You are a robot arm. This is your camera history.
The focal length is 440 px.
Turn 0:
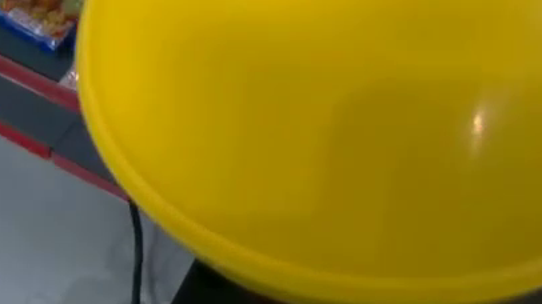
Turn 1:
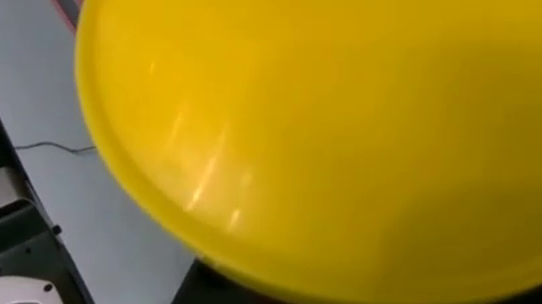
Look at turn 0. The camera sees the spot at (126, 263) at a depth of 114.0 cm.
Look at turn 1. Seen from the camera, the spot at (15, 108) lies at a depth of 159.6 cm.
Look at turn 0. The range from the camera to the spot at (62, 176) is 123.1 cm.
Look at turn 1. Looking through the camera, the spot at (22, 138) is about 153.1 cm away.
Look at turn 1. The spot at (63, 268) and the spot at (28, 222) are 6.7 cm apart.
